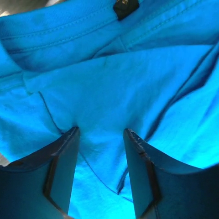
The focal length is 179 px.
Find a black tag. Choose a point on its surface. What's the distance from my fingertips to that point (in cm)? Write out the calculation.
Where the fingertips would meet: at (101, 134), depth ≈ 14.9 cm
Black tag: at (125, 6), depth ≈ 11.9 cm
Forward = object depth - fingertip depth = 11.9 - 14.9 = -3.0 cm
Right of the fingertips ≈ 1.7 cm
Down from the fingertips ≈ -9.0 cm
Straight-line distance = √(forward² + right² + down²) = √((-3.0)² + 1.7² + (-9.0)²) = 9.6 cm
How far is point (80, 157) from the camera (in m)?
0.155
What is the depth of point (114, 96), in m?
0.143
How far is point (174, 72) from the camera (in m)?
0.139
